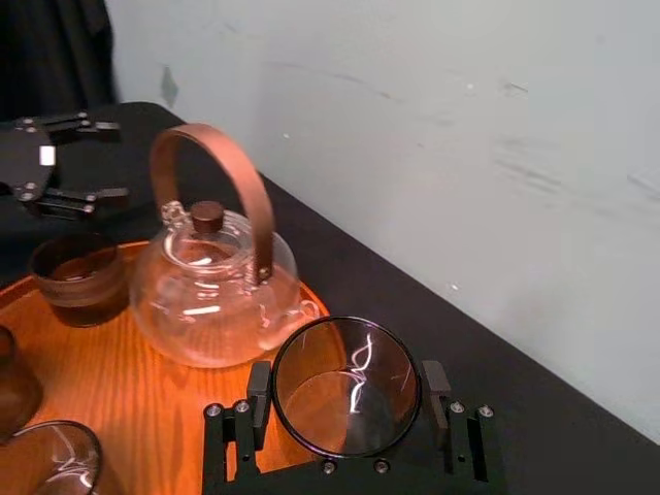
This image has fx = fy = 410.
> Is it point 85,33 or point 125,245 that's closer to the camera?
point 125,245
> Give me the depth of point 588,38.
27.1 cm
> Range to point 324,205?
54.8 cm
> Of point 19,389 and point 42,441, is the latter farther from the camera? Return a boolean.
false
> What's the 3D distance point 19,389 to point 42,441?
6.2 cm
